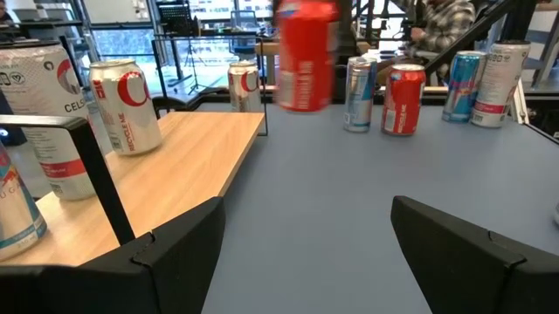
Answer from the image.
How far off are the gripper fingertips from the board at pixel (167,175) in cm? A rough figure will do. Around 28cm.
